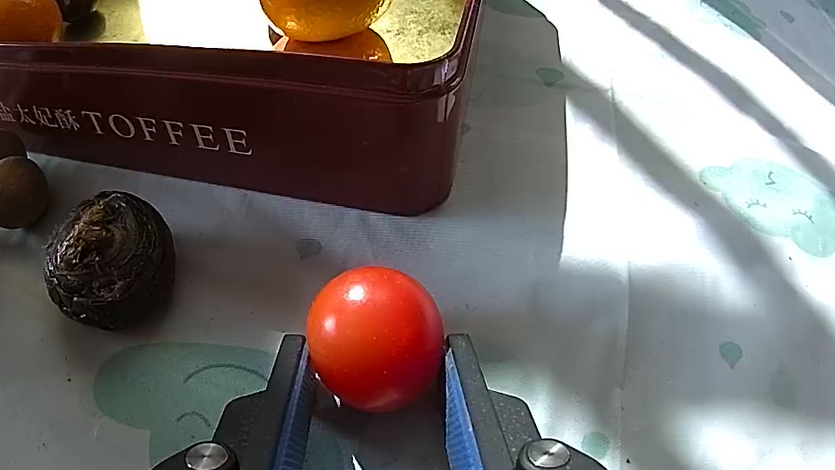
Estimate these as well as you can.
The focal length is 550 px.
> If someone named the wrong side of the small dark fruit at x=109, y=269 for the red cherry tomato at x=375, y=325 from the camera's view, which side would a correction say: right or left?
Right.
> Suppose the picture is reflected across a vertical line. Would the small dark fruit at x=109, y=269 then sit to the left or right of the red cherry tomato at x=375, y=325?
Right.
